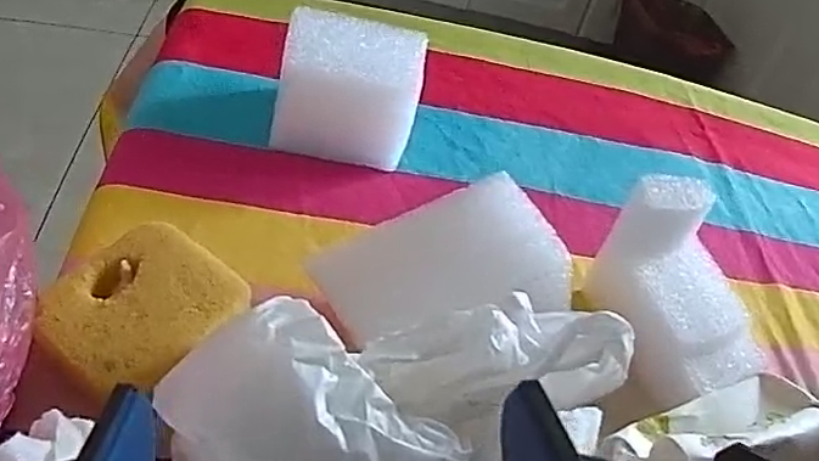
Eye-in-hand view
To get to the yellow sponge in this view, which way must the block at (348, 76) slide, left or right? left
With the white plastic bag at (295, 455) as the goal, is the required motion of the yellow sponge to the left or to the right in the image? right
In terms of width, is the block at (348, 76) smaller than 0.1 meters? yes
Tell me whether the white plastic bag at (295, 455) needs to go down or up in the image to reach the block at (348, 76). up
